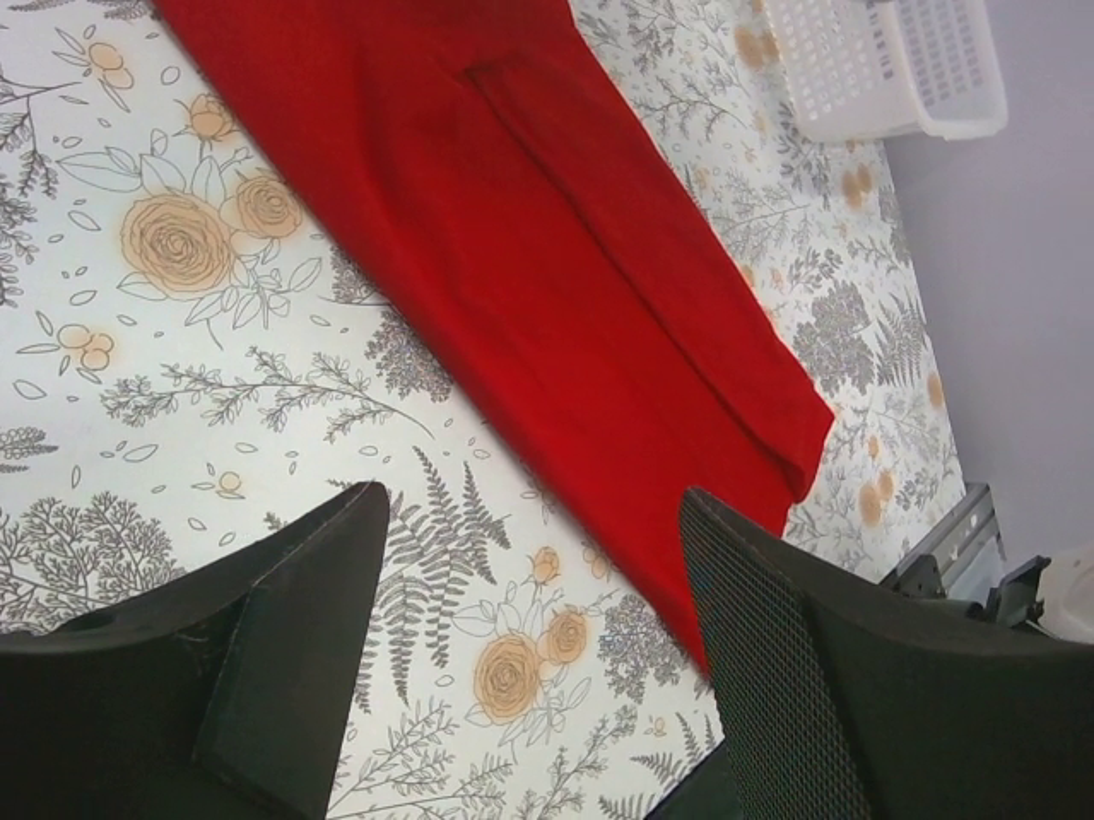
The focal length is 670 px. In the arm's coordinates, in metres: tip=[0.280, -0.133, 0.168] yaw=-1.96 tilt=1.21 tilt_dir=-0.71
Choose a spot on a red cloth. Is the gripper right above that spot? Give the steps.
Red cloth: at (465, 149)
Spot straight below the gripper: (280, 523)
Offset right in the picture ~ 0.072 m
Offset up in the picture ~ 0.189 m
Picture right, in the arm's axes = (cos(yaw), sin(yaw)) = (cos(-1.96), sin(-1.96)) = (-0.379, -0.925)
Picture up, in the arm's axes = (-sin(yaw), cos(yaw)) = (0.925, -0.379)
Move = offset right * picture right + offset up * picture up = 0.072 * (-0.379, -0.925) + 0.189 * (0.925, -0.379) = (0.148, -0.138) m
Target = tip + move = (0.280, -0.133) + (0.148, -0.138) = (0.428, -0.271) m
Distance to move = sqrt(0.148**2 + (-0.138)**2) = 0.202 m
Lined up (within 0.02 m)? 0.202 >= 0.02, so no
